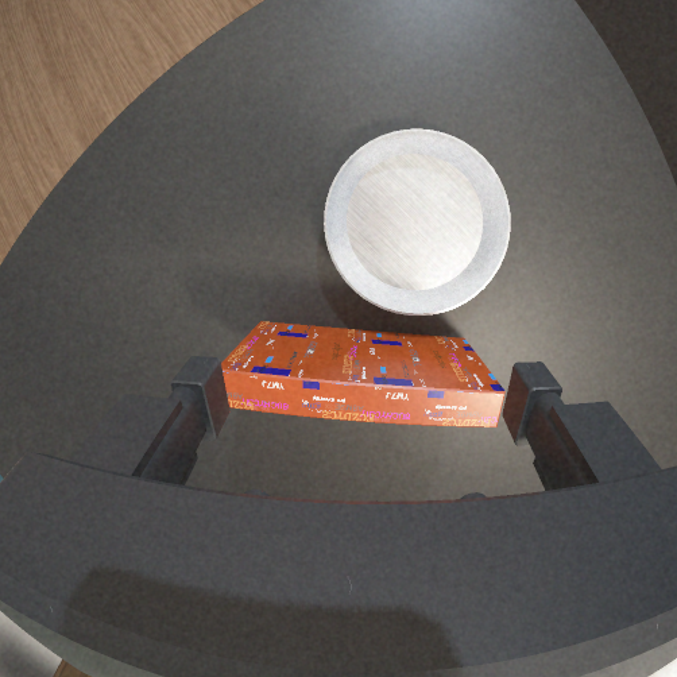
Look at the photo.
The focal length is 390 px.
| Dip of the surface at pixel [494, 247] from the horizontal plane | 61° |
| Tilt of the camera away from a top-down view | 18° |
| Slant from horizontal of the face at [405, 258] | 0° |
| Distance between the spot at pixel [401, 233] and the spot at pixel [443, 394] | 9.7 cm |
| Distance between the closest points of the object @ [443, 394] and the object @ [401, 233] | 1.6 cm |
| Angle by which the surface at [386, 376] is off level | 90° |
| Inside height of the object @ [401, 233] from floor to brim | 1.7 cm |
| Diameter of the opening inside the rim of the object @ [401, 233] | 9.7 cm |
